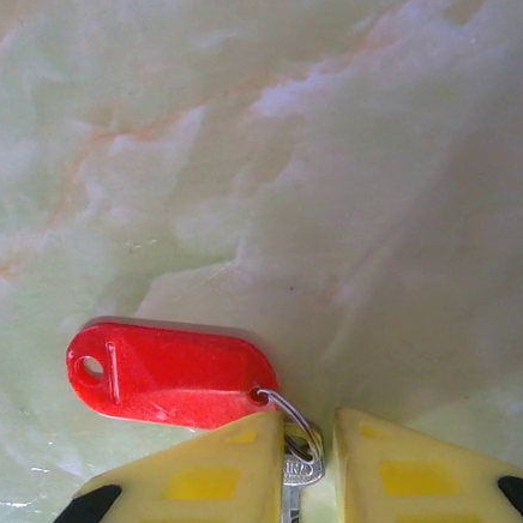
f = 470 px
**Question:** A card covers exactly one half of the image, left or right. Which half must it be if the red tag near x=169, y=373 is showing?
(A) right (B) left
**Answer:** A

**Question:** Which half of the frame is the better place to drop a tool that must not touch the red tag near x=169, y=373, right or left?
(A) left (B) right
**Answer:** B

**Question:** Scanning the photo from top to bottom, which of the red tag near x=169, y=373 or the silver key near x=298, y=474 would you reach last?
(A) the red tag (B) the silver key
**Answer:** B

